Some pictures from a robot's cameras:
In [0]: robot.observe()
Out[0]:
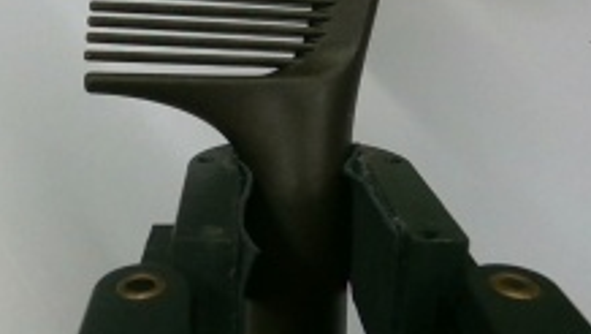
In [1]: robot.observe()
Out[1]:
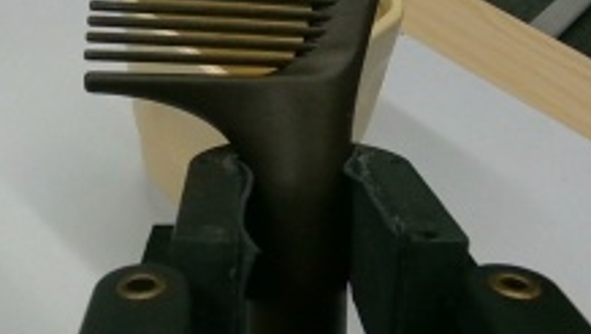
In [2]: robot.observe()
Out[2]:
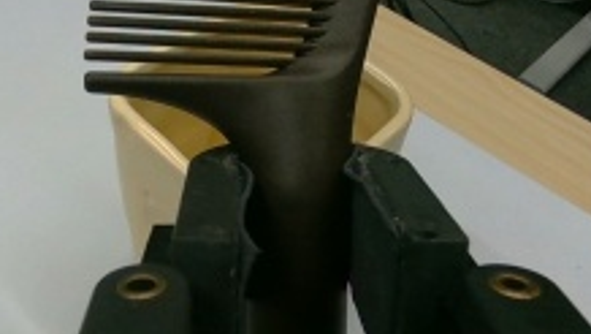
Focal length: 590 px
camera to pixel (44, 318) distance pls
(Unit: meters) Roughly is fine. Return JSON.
{"estimate_m": 0.25}
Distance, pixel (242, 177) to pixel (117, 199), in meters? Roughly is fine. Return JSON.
{"estimate_m": 0.21}
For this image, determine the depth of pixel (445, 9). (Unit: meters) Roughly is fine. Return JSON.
{"estimate_m": 1.60}
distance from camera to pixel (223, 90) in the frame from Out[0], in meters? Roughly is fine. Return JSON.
{"estimate_m": 0.09}
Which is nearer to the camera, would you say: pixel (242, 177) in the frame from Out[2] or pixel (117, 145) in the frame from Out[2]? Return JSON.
{"estimate": "pixel (242, 177) in the frame from Out[2]"}
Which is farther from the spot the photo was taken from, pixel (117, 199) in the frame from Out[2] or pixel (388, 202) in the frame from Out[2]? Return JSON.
{"estimate": "pixel (117, 199) in the frame from Out[2]"}
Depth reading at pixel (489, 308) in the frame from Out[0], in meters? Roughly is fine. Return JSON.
{"estimate_m": 0.07}
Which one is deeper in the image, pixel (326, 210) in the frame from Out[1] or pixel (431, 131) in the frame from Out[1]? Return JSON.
{"estimate": "pixel (431, 131) in the frame from Out[1]"}
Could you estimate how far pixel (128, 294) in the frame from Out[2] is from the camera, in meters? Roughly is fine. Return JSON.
{"estimate_m": 0.07}
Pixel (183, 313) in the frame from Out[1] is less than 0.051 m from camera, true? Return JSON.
{"estimate": false}
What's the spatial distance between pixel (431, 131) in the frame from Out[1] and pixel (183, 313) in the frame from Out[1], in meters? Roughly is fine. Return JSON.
{"estimate_m": 0.27}
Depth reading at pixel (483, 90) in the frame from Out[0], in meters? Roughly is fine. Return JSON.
{"estimate_m": 0.23}
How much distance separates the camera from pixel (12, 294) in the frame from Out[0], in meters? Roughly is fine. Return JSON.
{"estimate_m": 0.19}
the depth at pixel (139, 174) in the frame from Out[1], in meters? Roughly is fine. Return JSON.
{"estimate_m": 0.28}
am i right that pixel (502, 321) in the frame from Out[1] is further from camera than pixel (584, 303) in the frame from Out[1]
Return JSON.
{"estimate": false}
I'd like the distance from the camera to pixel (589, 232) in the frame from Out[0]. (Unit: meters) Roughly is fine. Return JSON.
{"estimate_m": 0.21}
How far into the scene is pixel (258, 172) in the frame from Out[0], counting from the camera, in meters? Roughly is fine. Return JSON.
{"estimate_m": 0.09}
